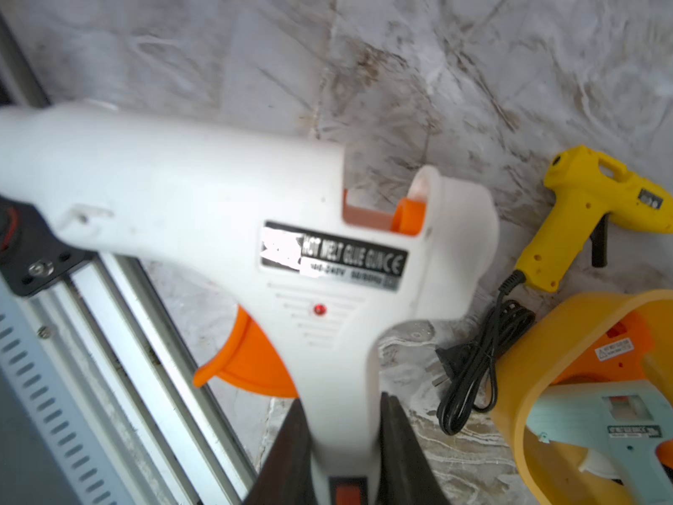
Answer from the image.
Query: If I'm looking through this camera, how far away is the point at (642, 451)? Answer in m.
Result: 0.186 metres or so.
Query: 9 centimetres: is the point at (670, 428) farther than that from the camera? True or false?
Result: True
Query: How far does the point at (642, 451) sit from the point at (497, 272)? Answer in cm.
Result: Approximately 14.2 centimetres.
